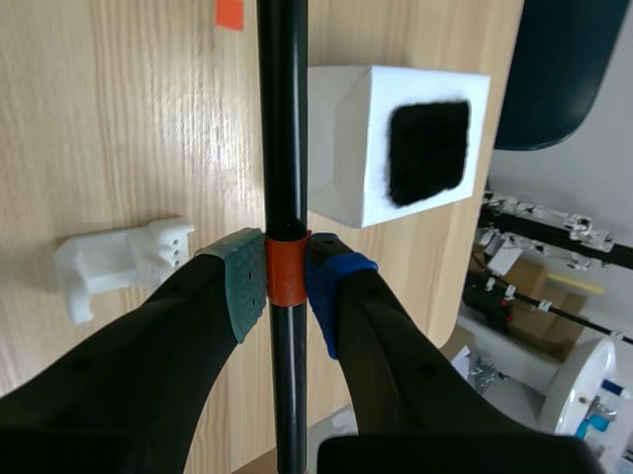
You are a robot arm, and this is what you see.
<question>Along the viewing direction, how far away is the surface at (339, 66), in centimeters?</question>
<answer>27.1cm or so.</answer>
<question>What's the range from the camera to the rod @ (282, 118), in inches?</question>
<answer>About 3.7in from the camera.</answer>
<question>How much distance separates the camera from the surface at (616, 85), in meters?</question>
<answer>Roughly 1.333m from the viewpoint.</answer>
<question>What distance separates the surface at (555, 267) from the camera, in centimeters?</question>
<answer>203.4cm, roughly.</answer>
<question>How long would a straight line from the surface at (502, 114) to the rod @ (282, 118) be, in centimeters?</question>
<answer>Approximately 53.4cm.</answer>
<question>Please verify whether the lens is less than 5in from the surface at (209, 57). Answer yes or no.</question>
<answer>No</answer>
